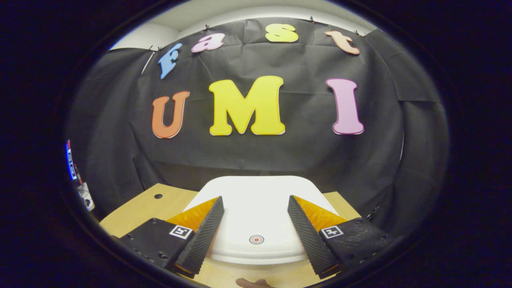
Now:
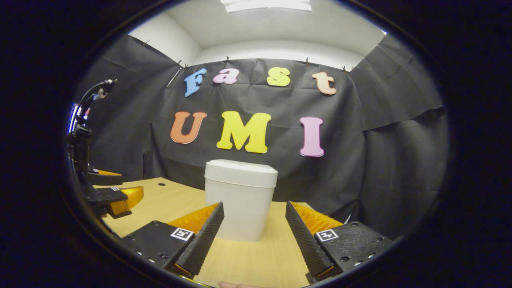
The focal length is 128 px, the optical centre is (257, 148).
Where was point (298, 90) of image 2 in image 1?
[312, 46]
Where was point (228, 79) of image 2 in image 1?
[211, 45]
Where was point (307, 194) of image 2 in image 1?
[341, 182]
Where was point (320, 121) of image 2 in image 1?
[353, 84]
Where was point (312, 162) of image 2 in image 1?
[348, 142]
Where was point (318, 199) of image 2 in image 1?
[352, 188]
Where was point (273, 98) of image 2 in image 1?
[279, 56]
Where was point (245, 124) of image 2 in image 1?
[245, 94]
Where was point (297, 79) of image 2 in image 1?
[307, 35]
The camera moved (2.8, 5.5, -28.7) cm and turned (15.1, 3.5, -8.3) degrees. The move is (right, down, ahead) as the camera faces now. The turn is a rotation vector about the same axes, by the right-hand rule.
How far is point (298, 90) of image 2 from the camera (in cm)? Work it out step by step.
Match in image 1: (312, 46)
Lens distortion: too large to triangulate
Depth by eye ≈ 87.2 cm
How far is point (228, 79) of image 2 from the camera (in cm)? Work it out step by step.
Match in image 1: (211, 45)
Lens distortion: too large to triangulate
Depth by eye ≈ 93.7 cm
